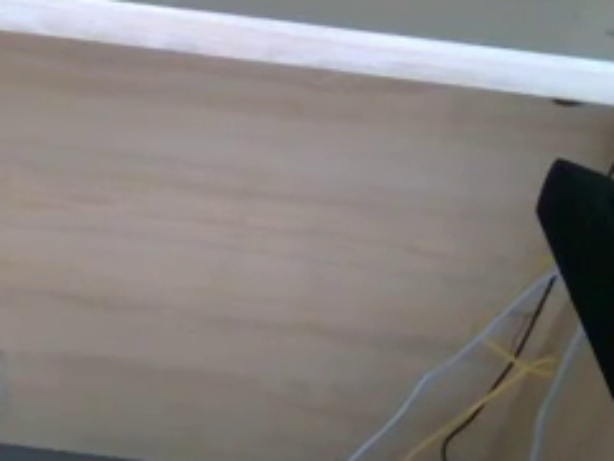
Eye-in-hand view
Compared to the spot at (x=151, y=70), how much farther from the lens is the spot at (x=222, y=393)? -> 299 mm
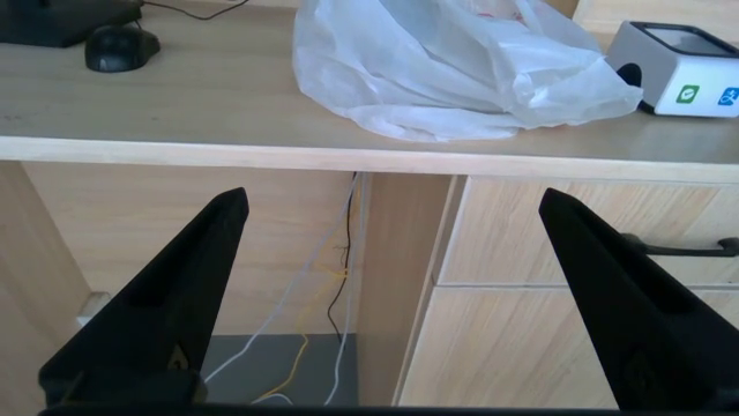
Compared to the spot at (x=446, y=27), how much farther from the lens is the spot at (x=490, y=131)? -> 60 mm
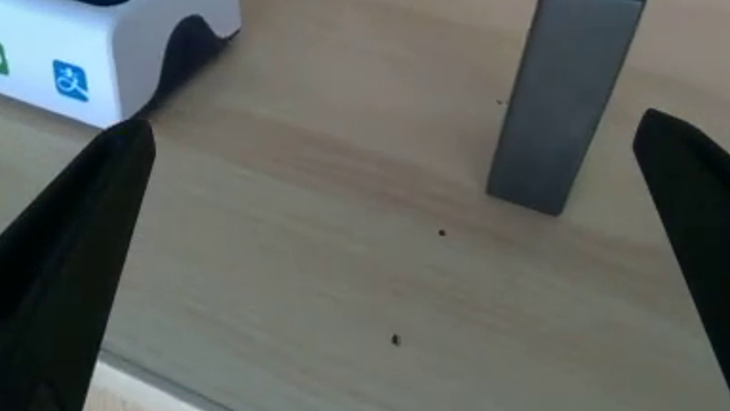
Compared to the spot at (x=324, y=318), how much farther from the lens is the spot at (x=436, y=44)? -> 139 mm
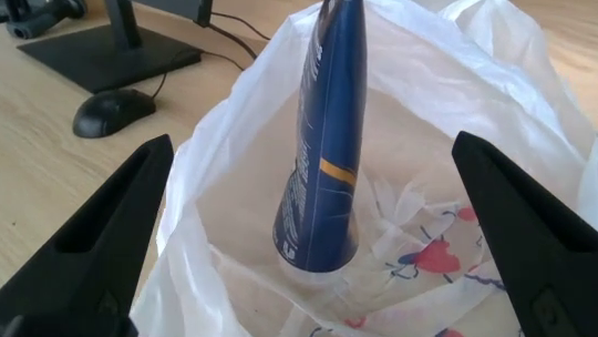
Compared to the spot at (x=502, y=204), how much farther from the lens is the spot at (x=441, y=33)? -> 133 mm
